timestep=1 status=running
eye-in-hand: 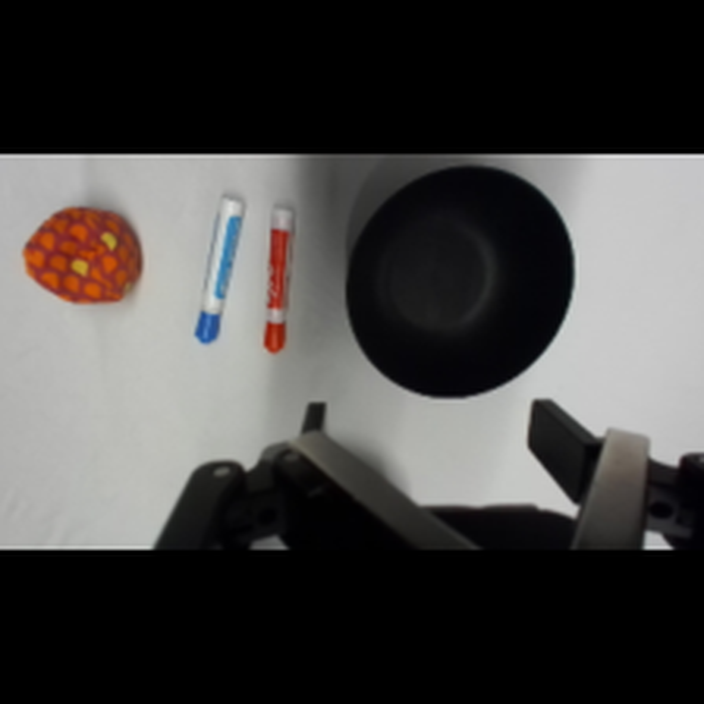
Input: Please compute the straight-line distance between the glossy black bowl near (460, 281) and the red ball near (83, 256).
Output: The estimated distance from the red ball near (83, 256) to the glossy black bowl near (460, 281) is 29.9 centimeters.
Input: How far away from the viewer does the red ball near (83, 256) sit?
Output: The distance between the lens and the red ball near (83, 256) is 27.6 centimeters.
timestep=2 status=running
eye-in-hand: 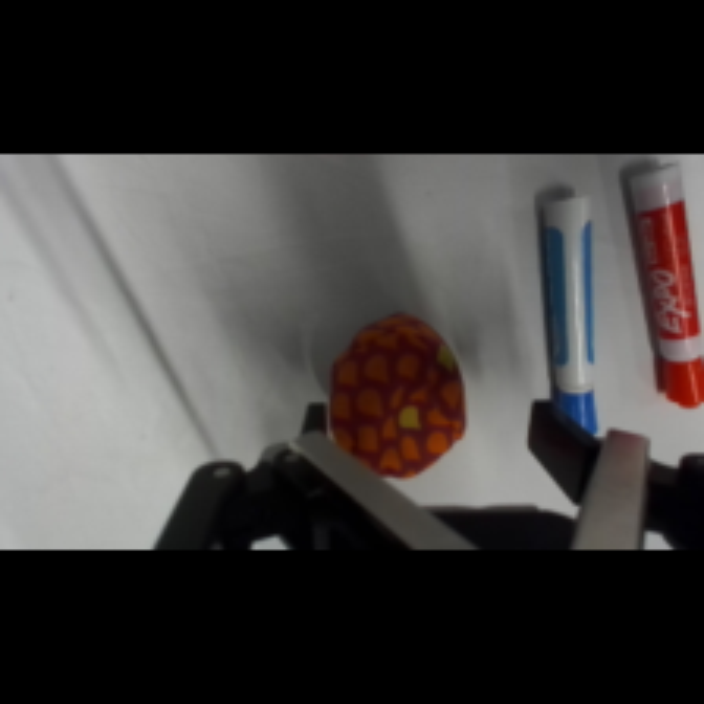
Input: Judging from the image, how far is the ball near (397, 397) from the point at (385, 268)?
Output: Measured point to point, the ball near (397, 397) and the point at (385, 268) are 6.7 centimeters apart.
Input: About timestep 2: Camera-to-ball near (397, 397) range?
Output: The ball near (397, 397) has a depth from the camera of 15.5 centimeters.
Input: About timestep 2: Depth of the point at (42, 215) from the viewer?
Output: By my estimate, the point at (42, 215) is 17.5 centimeters from the camera.
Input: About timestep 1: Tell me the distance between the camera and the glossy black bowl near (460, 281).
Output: The range from the camera to the glossy black bowl near (460, 281) is 34.0 centimeters.
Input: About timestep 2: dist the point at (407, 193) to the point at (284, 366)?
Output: The actual distance between the point at (407, 193) and the point at (284, 366) is close to 10.3 centimeters.
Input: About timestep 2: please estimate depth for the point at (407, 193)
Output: By my estimate, the point at (407, 193) is 17.7 centimeters from the camera.
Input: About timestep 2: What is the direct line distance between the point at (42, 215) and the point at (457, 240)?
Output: Straight-line distance, the point at (42, 215) to the point at (457, 240): 19.4 centimeters.
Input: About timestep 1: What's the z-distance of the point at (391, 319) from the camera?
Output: The z-distance from the camera to the point at (391, 319) is 34.3 centimeters.
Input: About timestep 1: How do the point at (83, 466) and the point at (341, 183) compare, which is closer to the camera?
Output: Of the point at (341, 183) and the point at (83, 466), the one nearer the lens is the point at (341, 183).
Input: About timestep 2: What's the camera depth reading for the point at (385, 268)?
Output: The distance from the camera to the point at (385, 268) is 18.5 centimeters.
